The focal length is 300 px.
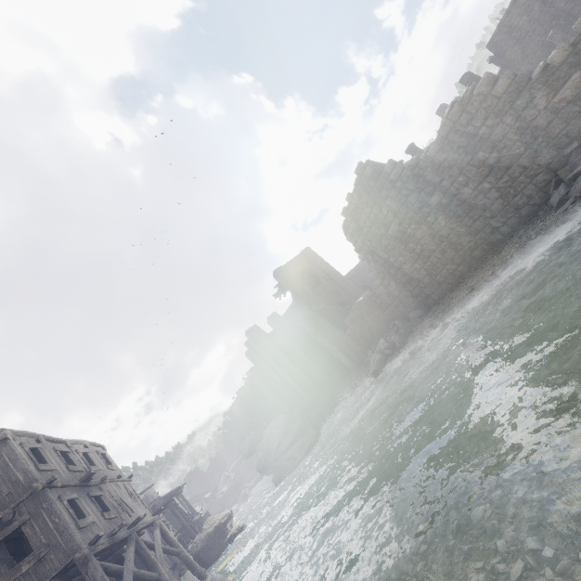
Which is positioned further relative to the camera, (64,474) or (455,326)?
(64,474)

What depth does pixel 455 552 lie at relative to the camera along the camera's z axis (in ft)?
13.2

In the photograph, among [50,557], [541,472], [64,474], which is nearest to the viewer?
[541,472]

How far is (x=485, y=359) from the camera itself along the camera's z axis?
7.26m

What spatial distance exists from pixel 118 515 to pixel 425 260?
19020 millimetres

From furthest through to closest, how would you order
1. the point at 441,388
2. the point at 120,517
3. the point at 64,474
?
the point at 120,517 → the point at 64,474 → the point at 441,388

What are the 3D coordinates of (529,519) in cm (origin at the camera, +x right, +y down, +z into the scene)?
(282, 269, 349)

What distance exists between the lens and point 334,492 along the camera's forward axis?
10267 mm

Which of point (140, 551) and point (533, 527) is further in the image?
point (140, 551)

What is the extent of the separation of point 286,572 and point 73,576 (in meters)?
7.96

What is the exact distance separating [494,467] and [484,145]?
10734mm

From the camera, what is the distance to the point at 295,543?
382 inches

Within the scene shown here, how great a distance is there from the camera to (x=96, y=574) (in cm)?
963

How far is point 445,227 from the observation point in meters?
13.3

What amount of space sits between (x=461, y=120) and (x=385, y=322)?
12059 mm

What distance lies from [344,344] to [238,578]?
1625 cm

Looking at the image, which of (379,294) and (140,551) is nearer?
(140,551)

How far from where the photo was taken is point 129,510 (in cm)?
1532

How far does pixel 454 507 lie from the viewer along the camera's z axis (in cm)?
472

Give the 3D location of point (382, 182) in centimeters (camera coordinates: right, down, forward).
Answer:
(441, -515, 1415)

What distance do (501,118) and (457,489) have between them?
36.8 feet

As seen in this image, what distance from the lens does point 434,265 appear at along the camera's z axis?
48.3 ft

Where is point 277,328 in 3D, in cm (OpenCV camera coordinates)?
(-139, 395, 3127)
